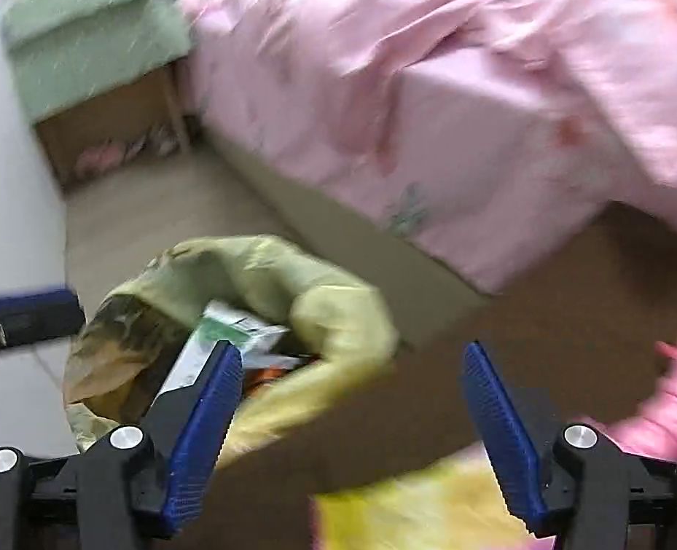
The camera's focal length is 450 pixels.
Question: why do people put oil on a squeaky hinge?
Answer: it cuts down the friction between the metal parts so they move quietly.

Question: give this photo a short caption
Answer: gripper over a bedroom floor

Question: From the camera's viewpoint, is the pink cover located at (498, 74) closer in than the green-covered side table located at (97, 52)? Format: JSON
Answer: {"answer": true}

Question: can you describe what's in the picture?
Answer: a blurry bedroom view with dark gripper fingers with blue pads in front, a bin lined with a yellowish bag holding some trash, a yellow and pink item at the bottom, and a bed with a pink cover behind.

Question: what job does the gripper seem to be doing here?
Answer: probably tidying up trash

